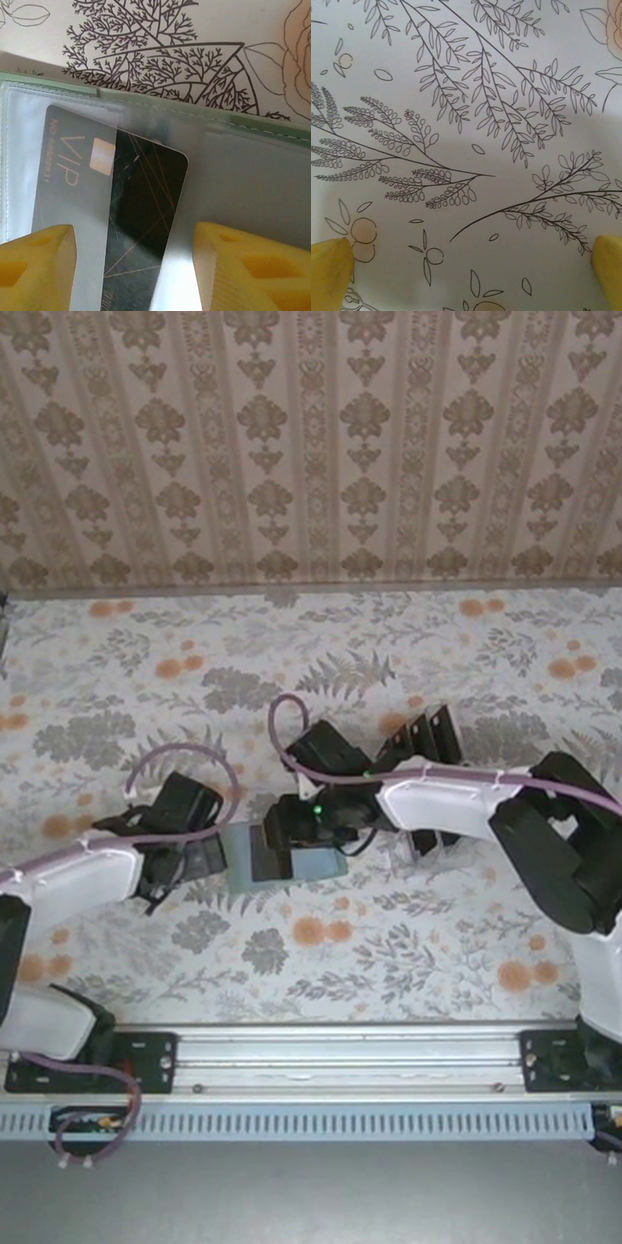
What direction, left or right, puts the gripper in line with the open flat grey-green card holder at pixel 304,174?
right
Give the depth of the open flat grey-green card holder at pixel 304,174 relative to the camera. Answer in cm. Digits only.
7.7
